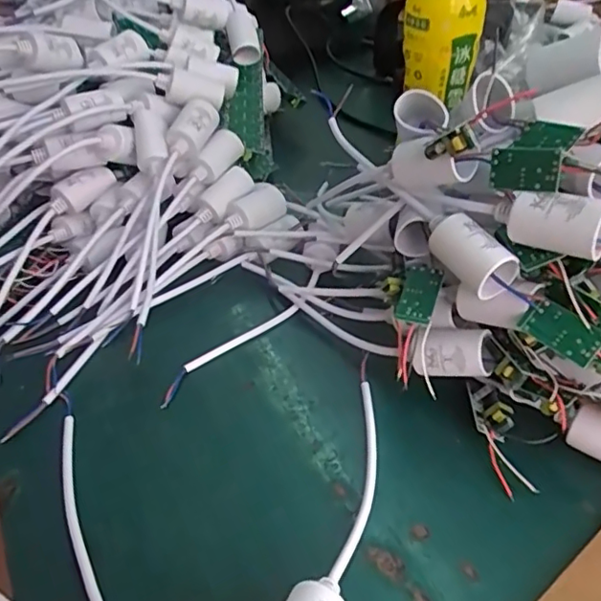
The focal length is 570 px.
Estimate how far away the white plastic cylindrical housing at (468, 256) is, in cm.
30.8
